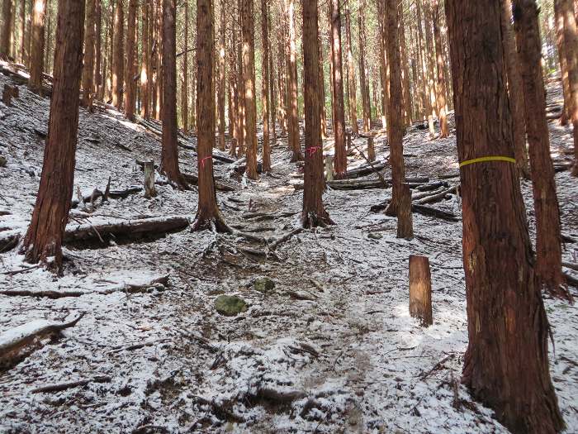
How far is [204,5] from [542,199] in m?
6.97

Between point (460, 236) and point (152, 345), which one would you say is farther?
point (460, 236)

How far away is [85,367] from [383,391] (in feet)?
7.69

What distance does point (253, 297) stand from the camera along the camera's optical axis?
15.0 feet

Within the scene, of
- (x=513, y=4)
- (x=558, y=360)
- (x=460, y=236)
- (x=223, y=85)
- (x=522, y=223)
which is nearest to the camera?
(x=522, y=223)

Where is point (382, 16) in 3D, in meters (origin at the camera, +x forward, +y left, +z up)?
(17.03, -4.77, 10.16)

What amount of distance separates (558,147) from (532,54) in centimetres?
949

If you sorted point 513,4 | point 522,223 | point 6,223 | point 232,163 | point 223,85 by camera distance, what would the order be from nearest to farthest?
point 522,223 < point 513,4 < point 6,223 < point 232,163 < point 223,85

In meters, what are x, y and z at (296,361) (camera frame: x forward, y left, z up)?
(3.08, -0.07, -1.33)

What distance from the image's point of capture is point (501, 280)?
2.22m

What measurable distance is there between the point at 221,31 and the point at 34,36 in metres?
8.73

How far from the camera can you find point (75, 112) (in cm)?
448

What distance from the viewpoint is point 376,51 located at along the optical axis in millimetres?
30188

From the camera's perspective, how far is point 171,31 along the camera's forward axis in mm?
9984

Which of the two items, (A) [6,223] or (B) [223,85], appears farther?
(B) [223,85]

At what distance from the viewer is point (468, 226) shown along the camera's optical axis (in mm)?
2373

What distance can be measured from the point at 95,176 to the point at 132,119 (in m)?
8.06

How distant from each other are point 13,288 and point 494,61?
4837mm

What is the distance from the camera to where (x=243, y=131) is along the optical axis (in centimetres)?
1855

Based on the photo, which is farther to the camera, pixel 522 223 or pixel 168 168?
pixel 168 168

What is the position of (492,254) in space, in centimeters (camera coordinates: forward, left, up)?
(224, -136, -25)

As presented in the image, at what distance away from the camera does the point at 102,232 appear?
5430 millimetres

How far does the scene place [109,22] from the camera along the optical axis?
77.8 feet
